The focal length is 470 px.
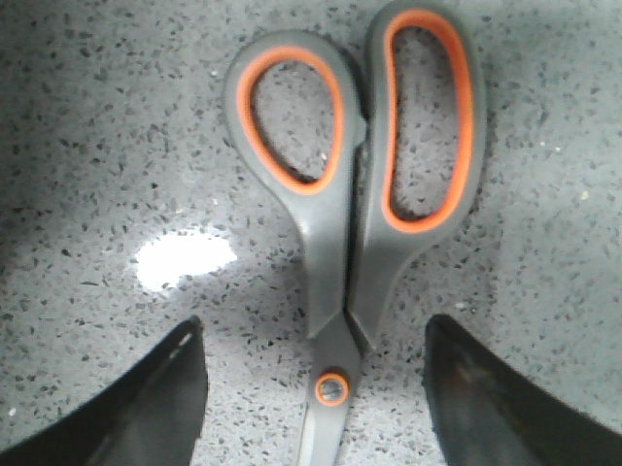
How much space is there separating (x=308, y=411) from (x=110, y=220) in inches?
3.52

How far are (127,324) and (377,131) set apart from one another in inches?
4.05

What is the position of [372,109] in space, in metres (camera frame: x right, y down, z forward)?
(0.017, -0.034, 0.143)

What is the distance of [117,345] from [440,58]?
0.140m

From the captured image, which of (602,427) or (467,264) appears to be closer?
(602,427)

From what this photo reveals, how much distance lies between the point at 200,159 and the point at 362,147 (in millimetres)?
52

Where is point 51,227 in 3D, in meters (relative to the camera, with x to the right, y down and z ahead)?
(-0.086, 0.002, 0.156)

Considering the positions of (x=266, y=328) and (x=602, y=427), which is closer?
(x=602, y=427)

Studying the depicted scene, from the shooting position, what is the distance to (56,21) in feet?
0.494

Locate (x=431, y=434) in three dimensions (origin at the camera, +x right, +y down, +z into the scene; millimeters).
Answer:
(39, 72, 162)

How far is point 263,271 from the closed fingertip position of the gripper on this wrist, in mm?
47

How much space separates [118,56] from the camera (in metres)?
0.152

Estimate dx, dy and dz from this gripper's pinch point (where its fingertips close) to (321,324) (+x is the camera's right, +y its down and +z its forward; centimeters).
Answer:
(0.1, 0.0, 3.3)

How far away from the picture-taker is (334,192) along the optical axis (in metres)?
0.143

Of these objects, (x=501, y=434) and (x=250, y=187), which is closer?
(x=501, y=434)

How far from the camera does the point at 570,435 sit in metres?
0.068

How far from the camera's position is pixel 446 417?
0.101 meters

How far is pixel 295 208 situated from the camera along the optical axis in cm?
14.5

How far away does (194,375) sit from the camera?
10.4cm

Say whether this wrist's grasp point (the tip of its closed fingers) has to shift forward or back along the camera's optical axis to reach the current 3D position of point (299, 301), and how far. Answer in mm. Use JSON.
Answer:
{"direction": "forward", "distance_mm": 41}

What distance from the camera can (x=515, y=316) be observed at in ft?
0.521

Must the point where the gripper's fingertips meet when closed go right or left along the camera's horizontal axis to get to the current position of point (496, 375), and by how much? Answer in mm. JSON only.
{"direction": "right", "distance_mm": 32}

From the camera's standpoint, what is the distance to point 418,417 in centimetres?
16.2

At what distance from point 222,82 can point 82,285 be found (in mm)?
81

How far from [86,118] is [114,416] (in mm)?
110
